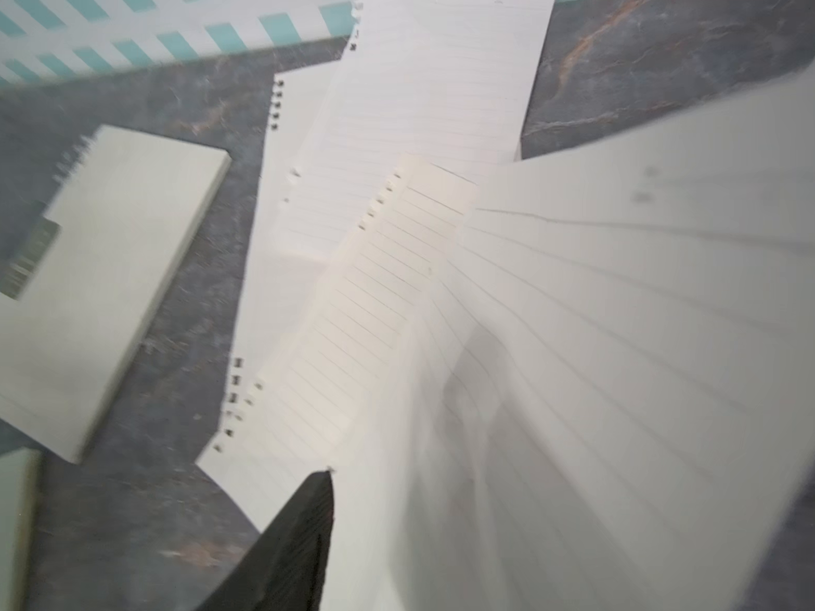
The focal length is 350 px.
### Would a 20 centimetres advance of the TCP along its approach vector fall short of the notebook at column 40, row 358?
no

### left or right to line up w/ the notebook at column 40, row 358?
left

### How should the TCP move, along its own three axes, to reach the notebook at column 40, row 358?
27.8 centimetres left, then 5.8 centimetres down, then 14.4 centimetres forward

